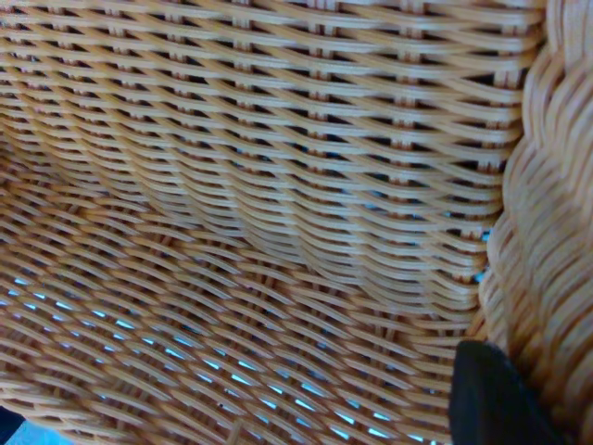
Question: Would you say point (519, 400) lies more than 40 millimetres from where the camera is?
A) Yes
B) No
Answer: A)

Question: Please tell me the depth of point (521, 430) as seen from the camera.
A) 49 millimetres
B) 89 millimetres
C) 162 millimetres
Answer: B)

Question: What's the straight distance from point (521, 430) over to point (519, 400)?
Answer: 8 millimetres

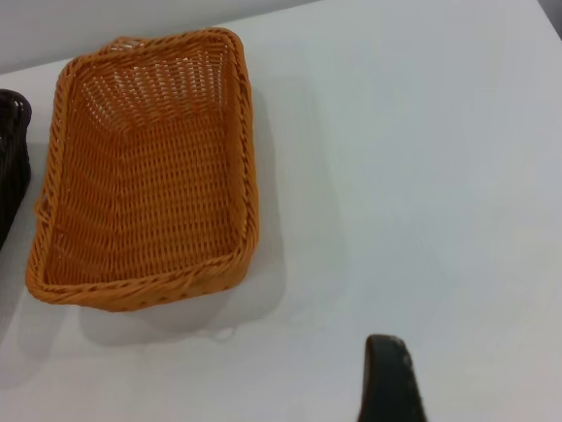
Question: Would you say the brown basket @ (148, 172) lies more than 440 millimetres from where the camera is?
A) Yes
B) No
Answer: A)

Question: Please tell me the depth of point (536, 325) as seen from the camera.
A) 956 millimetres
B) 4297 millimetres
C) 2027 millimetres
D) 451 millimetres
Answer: D)

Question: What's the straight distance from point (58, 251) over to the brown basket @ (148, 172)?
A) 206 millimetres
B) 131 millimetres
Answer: B)

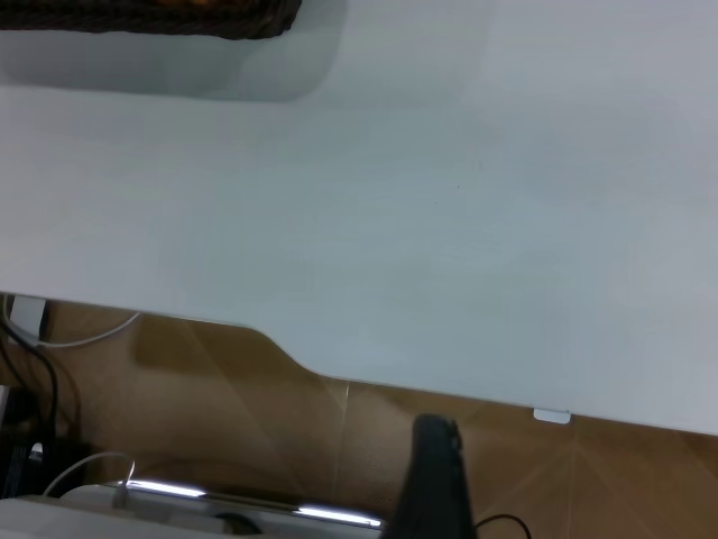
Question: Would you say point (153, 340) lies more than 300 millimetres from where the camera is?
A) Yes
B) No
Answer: A)

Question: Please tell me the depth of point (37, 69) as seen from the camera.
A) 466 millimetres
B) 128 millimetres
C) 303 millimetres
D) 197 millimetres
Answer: A)

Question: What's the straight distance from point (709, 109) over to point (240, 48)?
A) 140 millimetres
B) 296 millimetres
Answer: B)

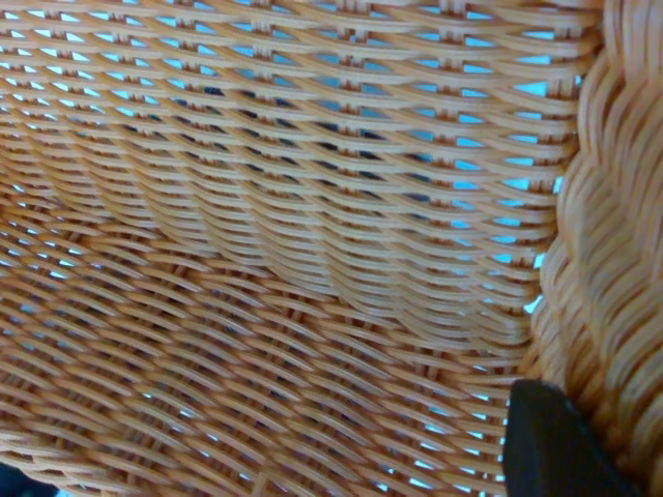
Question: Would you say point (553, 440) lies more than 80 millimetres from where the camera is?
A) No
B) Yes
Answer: B)

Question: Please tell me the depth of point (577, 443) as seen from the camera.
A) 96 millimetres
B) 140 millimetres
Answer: A)

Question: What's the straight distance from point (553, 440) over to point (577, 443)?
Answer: 3 millimetres

